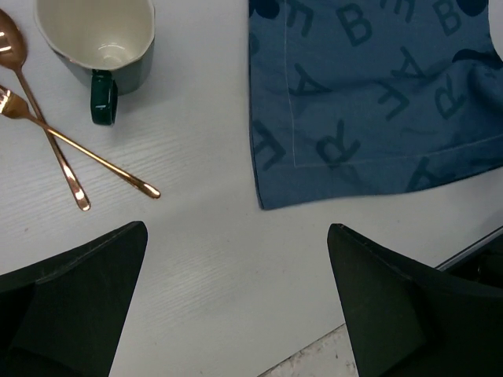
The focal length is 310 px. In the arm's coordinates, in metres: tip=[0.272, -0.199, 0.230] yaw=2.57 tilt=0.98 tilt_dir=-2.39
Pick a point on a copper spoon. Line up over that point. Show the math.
Copper spoon: pixel (12, 46)
Where the gripper would land: (181, 216)
Gap right in the image ≈ -0.162 m
Gap up in the image ≈ 0.163 m
Image right, in the arm's axes = (cos(yaw), sin(yaw)) = (cos(2.57), sin(2.57)) = (-0.841, 0.541)
Image up, in the arm's axes = (-sin(yaw), cos(yaw)) = (-0.541, -0.841)
Move = gap right × image right + gap up × image up = -0.162 × (-0.841, 0.541) + 0.163 × (-0.541, -0.841) = (0.048, -0.225) m
Target = tip + move = (0.272, -0.199) + (0.048, -0.225) = (0.320, -0.424) m
Distance to move = √(0.048² + (-0.225)²) = 0.230 m
Lined up to begin with (within 0.02 m)? 0.230 ≥ 0.02, so no
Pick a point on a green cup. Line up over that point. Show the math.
Green cup: pixel (102, 38)
Where the gripper would land: (181, 216)
Gap right in the image ≈ -0.078 m
Gap up in the image ≈ 0.153 m
Image right, in the arm's axes = (cos(yaw), sin(yaw)) = (cos(2.57), sin(2.57)) = (-0.841, 0.541)
Image up, in the arm's axes = (-sin(yaw), cos(yaw)) = (-0.541, -0.841)
Move = gap right × image right + gap up × image up = -0.078 × (-0.841, 0.541) + 0.153 × (-0.541, -0.841) = (-0.017, -0.171) m
Target = tip + move = (0.272, -0.199) + (-0.017, -0.171) = (0.255, -0.370) m
Distance to move = √((-0.017)² + (-0.171)²) = 0.172 m
Lined up to begin with (within 0.02 m)? 0.172 ≥ 0.02, so no
